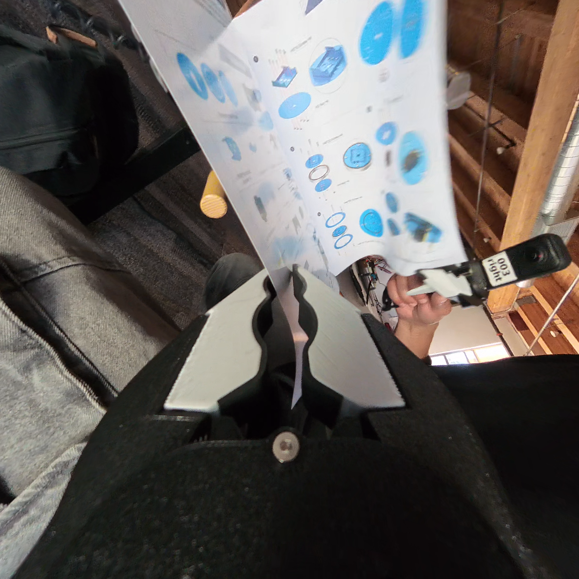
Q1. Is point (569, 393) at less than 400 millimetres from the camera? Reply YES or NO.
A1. YES

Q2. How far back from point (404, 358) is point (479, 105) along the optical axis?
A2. Looks like 4288 millimetres.

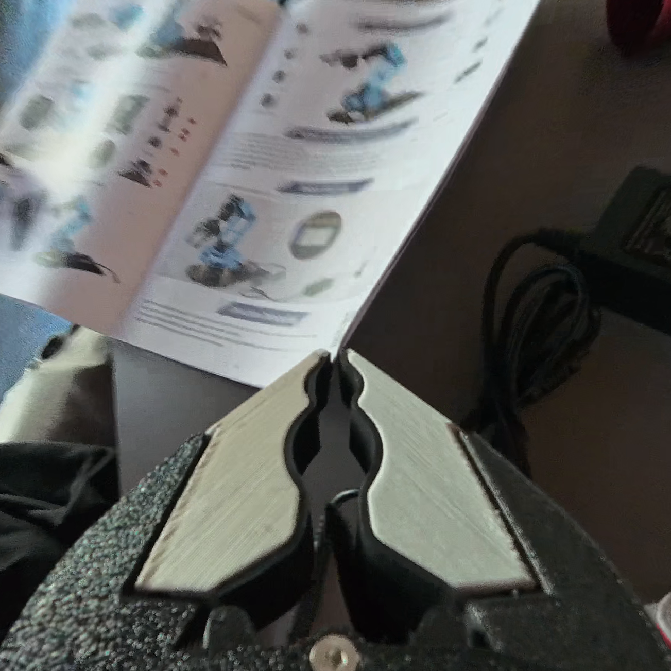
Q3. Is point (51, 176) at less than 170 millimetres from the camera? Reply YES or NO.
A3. NO

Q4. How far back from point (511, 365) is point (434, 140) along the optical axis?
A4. Looks like 87 millimetres.

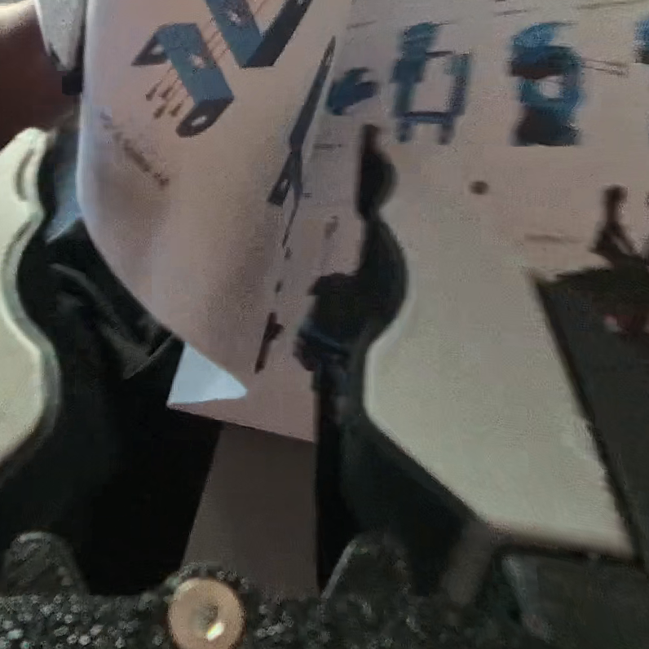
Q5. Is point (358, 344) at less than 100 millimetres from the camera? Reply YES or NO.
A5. NO

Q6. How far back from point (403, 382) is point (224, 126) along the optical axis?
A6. Looks like 44 millimetres.

